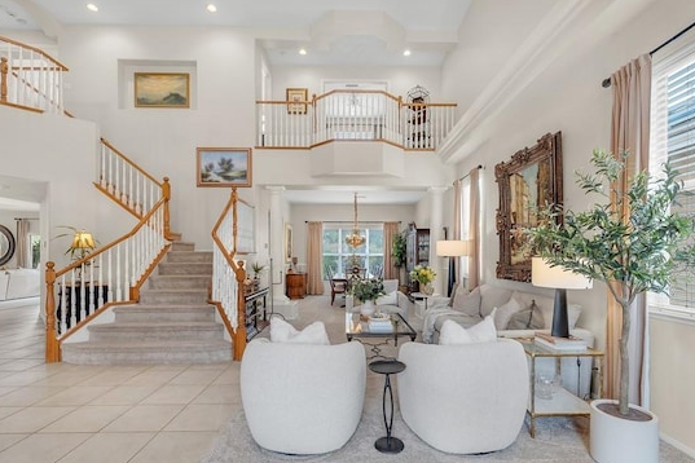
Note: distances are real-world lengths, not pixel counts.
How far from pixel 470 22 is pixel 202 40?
502 centimetres

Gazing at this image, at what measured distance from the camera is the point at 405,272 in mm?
10679

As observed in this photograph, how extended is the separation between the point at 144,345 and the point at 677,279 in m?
5.08

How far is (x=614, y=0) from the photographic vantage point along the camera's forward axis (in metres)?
2.58

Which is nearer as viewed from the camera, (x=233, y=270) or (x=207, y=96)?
(x=233, y=270)

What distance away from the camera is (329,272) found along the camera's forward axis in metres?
11.5

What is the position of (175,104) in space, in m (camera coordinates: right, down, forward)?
(-3.38, -2.49, 7.34)

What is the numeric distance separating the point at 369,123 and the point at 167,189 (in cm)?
412

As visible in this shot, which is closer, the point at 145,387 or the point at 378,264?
the point at 145,387

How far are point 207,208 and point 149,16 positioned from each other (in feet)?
12.1

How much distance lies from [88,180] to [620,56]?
7192 millimetres

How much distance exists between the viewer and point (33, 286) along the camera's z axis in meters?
9.93

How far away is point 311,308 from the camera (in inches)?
338

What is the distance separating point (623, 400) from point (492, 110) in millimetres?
3603

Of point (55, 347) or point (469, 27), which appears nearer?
point (55, 347)

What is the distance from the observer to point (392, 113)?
7.09 m

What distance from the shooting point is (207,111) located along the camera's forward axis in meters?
7.25

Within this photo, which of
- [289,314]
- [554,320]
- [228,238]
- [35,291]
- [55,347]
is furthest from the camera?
[35,291]

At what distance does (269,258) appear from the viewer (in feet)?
23.6

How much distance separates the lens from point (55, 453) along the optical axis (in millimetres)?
2339

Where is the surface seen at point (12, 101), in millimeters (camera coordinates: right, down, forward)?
(-5099, -1963, 5744)

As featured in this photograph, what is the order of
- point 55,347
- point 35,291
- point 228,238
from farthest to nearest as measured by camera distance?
point 35,291 > point 228,238 > point 55,347

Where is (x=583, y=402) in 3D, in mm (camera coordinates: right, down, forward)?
(1749, 1276, 2588)
